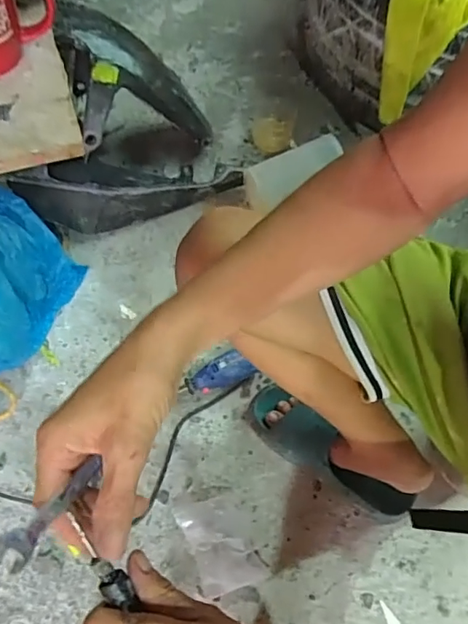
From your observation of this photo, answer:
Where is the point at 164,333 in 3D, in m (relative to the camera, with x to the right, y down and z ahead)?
(-0.041, 0.013, 0.300)

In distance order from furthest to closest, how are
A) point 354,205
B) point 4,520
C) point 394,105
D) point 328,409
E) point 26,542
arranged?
point 394,105 > point 4,520 > point 328,409 > point 354,205 > point 26,542

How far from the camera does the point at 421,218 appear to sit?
0.381m

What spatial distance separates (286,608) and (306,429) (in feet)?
0.804

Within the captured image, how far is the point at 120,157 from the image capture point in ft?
3.359

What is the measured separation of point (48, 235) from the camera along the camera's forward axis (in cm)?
85.4

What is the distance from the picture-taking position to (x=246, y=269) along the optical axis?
0.328 meters

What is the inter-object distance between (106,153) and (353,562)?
847 mm

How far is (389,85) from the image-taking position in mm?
933

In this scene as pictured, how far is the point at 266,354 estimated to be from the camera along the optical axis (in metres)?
0.528

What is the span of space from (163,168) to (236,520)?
2.160 feet

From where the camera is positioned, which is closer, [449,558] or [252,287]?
[252,287]

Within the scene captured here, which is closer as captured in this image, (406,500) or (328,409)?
(328,409)

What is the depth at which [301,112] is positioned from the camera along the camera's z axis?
1.063 m

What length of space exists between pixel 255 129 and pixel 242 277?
0.807 metres

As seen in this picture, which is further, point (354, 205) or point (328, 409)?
point (328, 409)

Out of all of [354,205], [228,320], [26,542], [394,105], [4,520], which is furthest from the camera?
[394,105]

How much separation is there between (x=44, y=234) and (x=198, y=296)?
62.2 centimetres

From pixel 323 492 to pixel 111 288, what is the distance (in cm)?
48.5

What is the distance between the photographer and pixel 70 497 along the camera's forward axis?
11.31 inches

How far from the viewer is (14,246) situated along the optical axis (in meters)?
0.787

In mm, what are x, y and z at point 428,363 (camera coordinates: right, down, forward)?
(183, 51, 502)

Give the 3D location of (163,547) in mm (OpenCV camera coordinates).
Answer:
(-101, 339, 705)
